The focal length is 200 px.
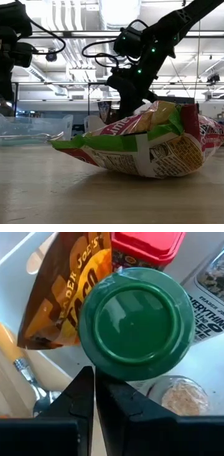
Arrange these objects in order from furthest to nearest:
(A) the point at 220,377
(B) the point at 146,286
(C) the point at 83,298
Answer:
(A) the point at 220,377 > (C) the point at 83,298 > (B) the point at 146,286

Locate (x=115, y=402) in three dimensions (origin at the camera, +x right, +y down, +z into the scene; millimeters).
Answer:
(1, 21, 73)

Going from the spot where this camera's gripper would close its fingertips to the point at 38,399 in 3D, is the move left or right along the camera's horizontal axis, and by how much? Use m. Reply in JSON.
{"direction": "left", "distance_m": 0.056}

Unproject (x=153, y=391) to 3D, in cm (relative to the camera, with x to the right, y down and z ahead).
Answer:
(2.5, 3.0, 13.2)

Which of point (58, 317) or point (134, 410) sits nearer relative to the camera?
point (134, 410)

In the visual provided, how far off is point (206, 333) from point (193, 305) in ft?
0.082

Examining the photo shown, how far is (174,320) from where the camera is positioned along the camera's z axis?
8.3cm

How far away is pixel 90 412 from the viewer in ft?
0.211

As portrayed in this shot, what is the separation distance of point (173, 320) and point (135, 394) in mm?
32

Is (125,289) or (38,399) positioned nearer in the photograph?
(125,289)

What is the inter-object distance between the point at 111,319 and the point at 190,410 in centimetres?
8.1

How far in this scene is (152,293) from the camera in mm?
83

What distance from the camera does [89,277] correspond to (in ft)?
0.349

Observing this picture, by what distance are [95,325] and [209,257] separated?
81 millimetres

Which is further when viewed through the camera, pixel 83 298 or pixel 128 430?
pixel 83 298

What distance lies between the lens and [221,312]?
0.127m

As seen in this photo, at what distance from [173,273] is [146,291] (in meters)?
0.150

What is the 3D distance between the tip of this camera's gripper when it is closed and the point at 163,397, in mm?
44

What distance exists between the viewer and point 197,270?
0.126 meters

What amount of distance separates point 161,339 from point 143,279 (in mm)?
26

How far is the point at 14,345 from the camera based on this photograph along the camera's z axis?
0.563 feet

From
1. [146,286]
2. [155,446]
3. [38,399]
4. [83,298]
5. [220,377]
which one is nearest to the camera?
[155,446]

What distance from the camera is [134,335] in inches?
3.29

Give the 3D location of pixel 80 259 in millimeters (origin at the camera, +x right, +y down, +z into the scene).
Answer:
(-15, -39, 92)

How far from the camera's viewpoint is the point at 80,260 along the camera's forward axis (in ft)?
0.303

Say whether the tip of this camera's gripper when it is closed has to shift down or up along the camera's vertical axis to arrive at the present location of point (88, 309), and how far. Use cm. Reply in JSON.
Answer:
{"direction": "up", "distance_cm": 3.2}

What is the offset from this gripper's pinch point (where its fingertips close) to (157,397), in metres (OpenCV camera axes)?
(0.034, 0.015, 0.019)
